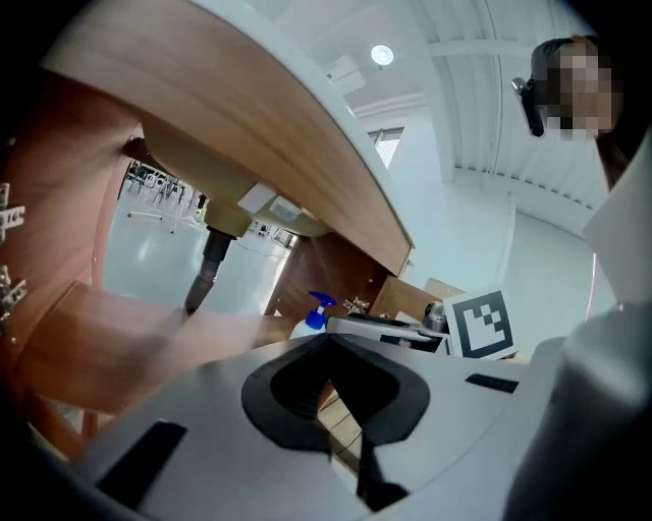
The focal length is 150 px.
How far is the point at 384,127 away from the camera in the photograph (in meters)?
3.434

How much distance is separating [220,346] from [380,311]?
1.000 ft

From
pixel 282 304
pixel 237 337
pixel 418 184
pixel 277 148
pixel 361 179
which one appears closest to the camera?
pixel 277 148

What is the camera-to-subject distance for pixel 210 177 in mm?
129

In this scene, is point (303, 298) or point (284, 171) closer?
point (284, 171)

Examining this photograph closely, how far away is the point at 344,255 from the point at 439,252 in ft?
7.055

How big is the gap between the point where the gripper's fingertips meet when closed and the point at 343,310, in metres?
0.259

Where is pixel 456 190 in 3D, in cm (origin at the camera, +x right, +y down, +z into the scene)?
(201.8, -104.0, 186.1)

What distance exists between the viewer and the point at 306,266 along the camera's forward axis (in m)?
0.483

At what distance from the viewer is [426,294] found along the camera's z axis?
24.2 centimetres

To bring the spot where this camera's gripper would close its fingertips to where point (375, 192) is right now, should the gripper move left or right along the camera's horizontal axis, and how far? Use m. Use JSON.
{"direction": "right", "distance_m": 0.044}

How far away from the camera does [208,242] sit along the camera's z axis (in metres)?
0.209

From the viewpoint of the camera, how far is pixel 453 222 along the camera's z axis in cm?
183.7

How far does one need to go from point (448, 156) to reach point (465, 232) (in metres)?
1.082

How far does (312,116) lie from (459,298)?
0.623 feet

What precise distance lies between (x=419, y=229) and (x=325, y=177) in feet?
8.272

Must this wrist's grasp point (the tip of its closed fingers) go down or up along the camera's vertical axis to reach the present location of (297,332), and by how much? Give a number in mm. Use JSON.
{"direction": "down", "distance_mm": 62}

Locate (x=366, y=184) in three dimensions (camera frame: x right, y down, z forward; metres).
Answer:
(0.039, -0.072, 0.141)

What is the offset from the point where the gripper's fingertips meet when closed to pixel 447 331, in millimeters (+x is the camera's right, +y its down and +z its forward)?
(108, 18, 7)

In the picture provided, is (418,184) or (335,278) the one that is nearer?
(335,278)

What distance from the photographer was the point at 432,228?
2026 millimetres

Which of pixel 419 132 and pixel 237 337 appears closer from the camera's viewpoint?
pixel 237 337

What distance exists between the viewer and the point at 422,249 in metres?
2.062

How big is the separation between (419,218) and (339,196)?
258.6 cm

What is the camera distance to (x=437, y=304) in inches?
6.22

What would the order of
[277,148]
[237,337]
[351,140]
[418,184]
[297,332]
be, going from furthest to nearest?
1. [418,184]
2. [237,337]
3. [297,332]
4. [351,140]
5. [277,148]

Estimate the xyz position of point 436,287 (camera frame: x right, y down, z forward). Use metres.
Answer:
(1.471, 0.404, 1.798)
